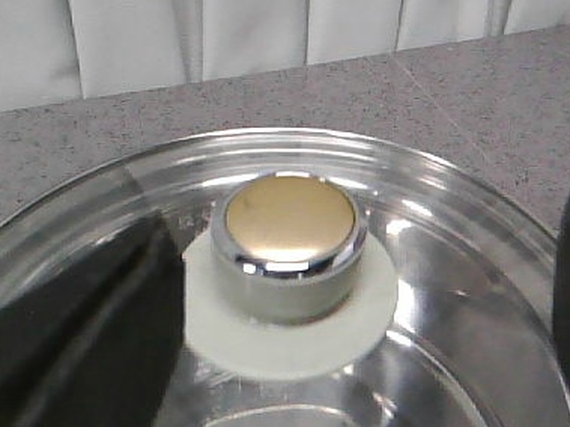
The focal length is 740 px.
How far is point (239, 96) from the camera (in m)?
0.614
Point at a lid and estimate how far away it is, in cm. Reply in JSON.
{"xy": [451, 412], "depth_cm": 28.8}
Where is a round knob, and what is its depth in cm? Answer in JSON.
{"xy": [291, 232], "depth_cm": 20.8}
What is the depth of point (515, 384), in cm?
27.8
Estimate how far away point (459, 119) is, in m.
0.621
